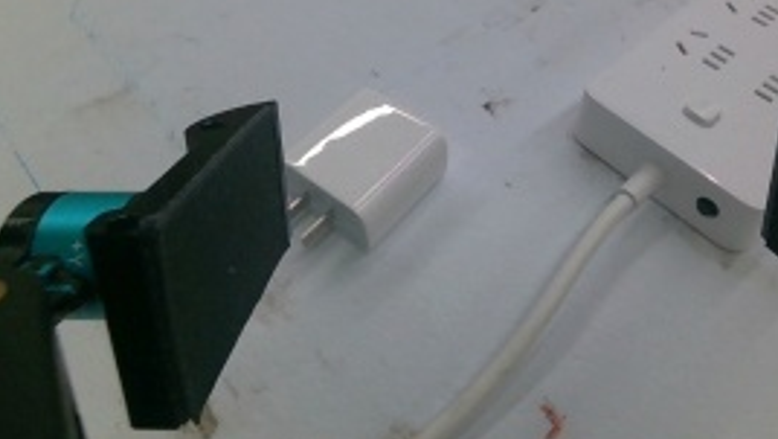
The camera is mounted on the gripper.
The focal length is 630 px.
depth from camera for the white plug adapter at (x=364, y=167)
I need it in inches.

About 9.2 in from the camera.

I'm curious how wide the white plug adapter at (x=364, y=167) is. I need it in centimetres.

About 5.7 cm.

